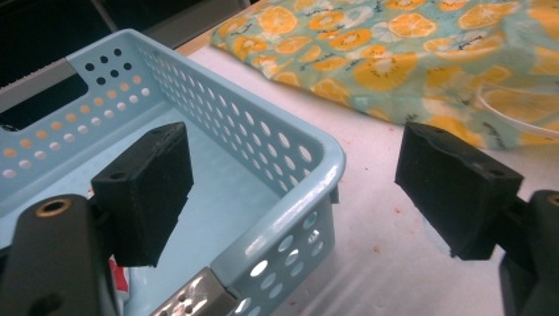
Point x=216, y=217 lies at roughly 205 mm from the camera.
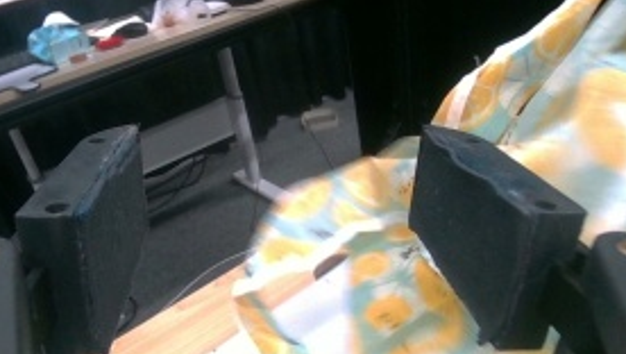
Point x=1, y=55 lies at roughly 1336 mm from the camera.
